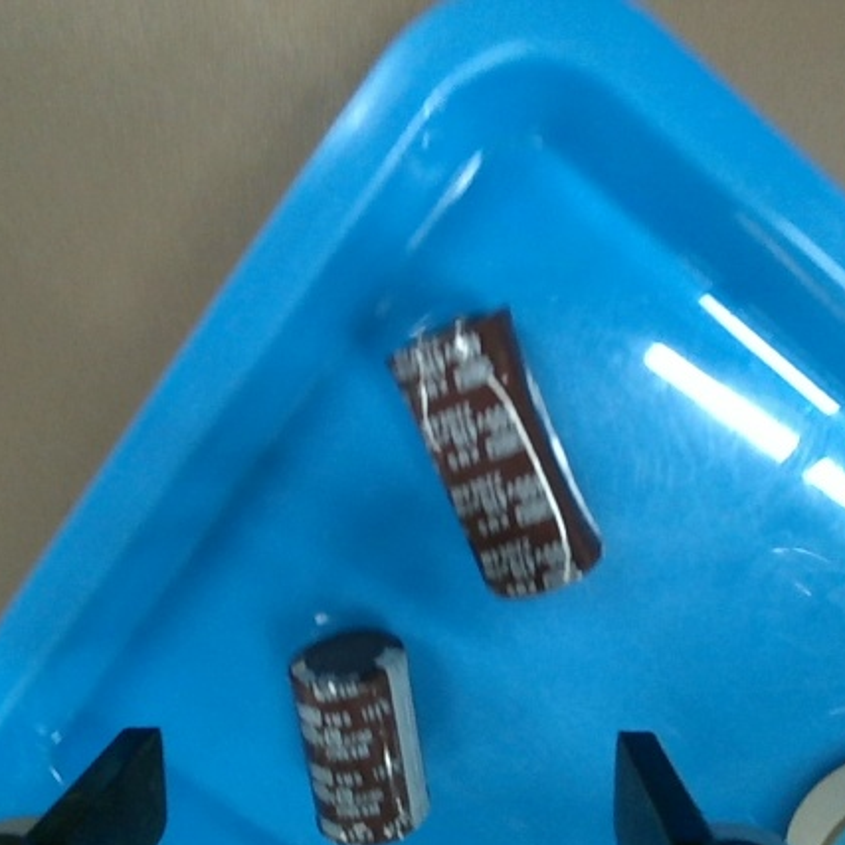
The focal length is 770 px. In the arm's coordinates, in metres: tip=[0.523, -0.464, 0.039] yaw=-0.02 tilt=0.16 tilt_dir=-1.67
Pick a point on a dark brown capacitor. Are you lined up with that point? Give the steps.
Dark brown capacitor: at (349, 681)
Spot straight below the gripper: (395, 725)
Error right in the image ~ -0.010 m
Error up in the image ~ 0.012 m
Image right, in the arm's axes = (cos(yaw), sin(yaw)) = (cos(-0.02), sin(-0.02)) = (1.000, -0.020)
Image up, in the arm's axes = (-sin(yaw), cos(yaw)) = (0.020, 1.000)
Move = error right * image right + error up * image up = -0.010 * (1.000, -0.020) + 0.012 * (0.020, 1.000) = (-0.010, 0.012) m
Goal = tip + move = (0.523, -0.464) + (-0.010, 0.012) = (0.513, -0.452) m
Distance to move = sqrt((-0.010)**2 + 0.012**2) = 0.016 m
Lined up (within 0.02 m)? 0.016 < 0.02, so yes
